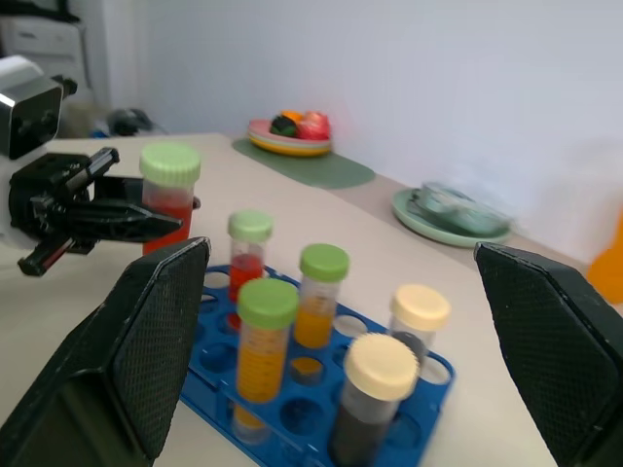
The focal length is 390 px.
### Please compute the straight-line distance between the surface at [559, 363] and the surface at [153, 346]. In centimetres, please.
7.2cm

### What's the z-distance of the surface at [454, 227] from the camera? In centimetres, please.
57.8cm

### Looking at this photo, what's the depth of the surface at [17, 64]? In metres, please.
0.223m

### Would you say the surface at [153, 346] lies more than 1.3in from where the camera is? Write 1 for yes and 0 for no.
1

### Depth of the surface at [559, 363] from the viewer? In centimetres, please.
6.8cm

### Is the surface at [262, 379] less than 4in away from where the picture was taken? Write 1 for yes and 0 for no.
0

